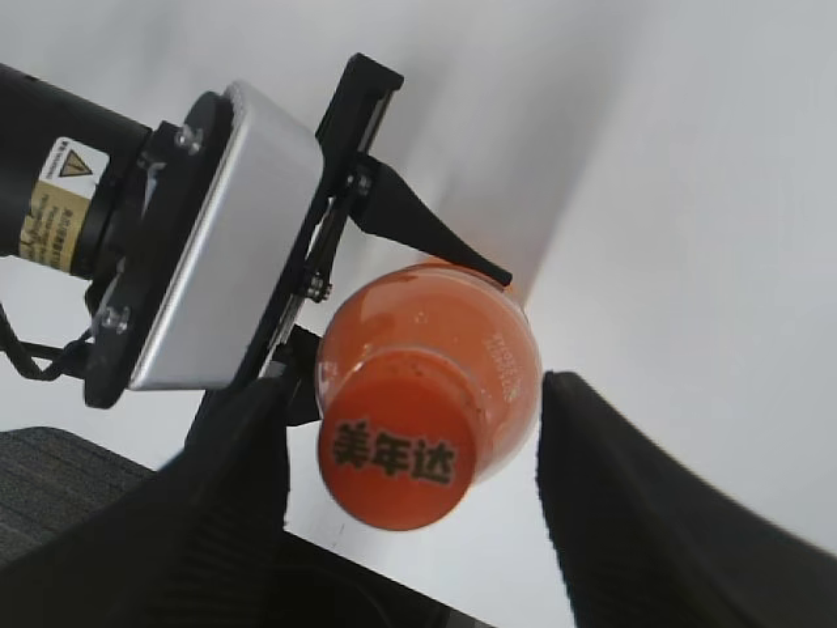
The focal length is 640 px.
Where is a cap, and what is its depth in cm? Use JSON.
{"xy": [396, 432], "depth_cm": 11.1}
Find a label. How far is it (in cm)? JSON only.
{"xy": [73, 166], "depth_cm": 19.3}
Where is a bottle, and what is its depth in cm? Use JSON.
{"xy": [428, 360], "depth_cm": 11.8}
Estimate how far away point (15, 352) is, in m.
0.253
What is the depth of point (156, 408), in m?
0.370
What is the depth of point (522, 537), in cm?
35.1
